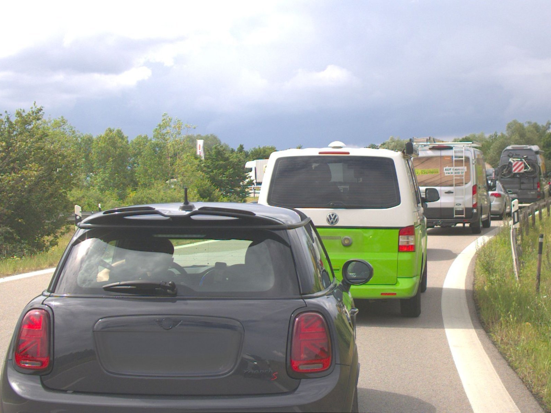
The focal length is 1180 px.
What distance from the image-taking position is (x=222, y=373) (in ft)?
17.8

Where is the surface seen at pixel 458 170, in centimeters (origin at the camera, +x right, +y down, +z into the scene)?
(500, -97, 3235)

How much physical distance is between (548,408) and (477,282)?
10.0 m

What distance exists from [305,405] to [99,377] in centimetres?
93

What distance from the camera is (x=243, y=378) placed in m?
5.14

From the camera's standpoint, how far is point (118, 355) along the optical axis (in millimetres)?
5276

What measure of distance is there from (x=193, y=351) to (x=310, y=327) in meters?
0.54

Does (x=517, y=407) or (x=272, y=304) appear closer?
(x=272, y=304)

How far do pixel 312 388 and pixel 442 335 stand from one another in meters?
7.04

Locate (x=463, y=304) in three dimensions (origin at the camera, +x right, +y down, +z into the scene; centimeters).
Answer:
(239, 123, 1500)

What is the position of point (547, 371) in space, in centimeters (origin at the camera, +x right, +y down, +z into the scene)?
(220, 133, 958)

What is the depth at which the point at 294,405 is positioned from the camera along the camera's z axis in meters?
5.19

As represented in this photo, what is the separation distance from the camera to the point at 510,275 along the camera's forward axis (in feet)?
59.2

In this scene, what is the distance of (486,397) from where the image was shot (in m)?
8.55

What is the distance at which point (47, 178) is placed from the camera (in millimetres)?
30777

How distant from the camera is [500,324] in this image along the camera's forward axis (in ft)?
42.4

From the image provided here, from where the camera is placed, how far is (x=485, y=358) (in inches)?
414

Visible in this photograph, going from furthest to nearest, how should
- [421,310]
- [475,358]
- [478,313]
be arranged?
[478,313]
[421,310]
[475,358]

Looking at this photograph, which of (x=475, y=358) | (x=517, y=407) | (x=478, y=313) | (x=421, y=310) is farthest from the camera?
(x=478, y=313)

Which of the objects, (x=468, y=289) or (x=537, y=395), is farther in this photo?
(x=468, y=289)

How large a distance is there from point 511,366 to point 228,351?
528 cm

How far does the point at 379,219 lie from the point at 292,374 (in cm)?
767
